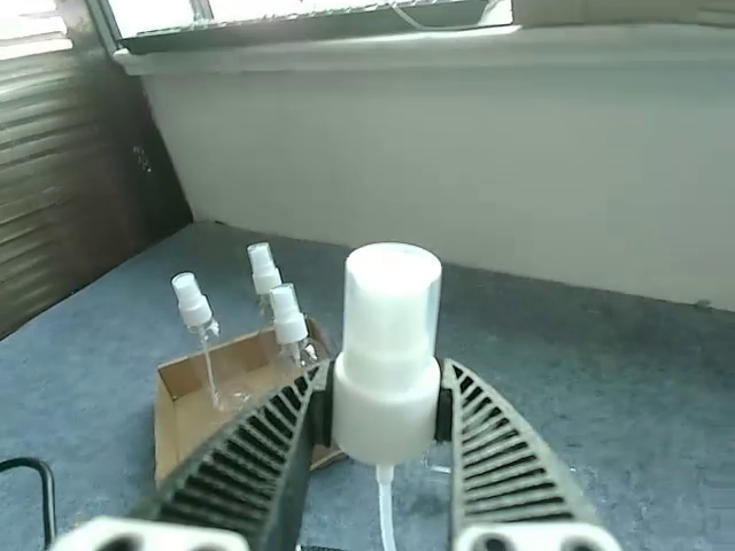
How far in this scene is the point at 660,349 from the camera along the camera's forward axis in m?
0.463

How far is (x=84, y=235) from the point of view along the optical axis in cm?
72.1

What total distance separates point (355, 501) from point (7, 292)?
0.544 m

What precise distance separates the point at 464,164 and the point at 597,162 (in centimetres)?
13.1

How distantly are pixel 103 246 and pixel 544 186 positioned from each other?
0.607 m

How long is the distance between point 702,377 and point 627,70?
10.22 inches

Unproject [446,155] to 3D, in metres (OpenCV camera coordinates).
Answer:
(0.070, -0.129, 0.552)

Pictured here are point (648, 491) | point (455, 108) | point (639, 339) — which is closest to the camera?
point (648, 491)

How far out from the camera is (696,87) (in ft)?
1.331

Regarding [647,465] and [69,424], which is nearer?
[647,465]

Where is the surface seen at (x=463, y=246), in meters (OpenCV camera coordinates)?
(0.097, -0.035, 0.608)

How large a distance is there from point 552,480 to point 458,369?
0.130 feet

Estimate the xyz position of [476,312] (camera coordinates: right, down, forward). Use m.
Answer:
(0.101, 0.038, 0.545)

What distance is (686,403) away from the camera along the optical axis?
0.412 meters

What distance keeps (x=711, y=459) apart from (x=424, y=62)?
0.393m

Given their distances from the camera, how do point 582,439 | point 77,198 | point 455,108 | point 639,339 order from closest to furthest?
point 582,439 → point 639,339 → point 455,108 → point 77,198

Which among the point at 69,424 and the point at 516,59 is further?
the point at 69,424

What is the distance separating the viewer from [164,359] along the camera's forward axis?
1.826ft

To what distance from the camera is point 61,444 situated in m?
0.474

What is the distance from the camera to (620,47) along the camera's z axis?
15.02 inches

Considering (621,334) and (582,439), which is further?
(621,334)

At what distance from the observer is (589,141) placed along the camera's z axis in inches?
18.50

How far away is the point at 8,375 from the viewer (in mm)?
573
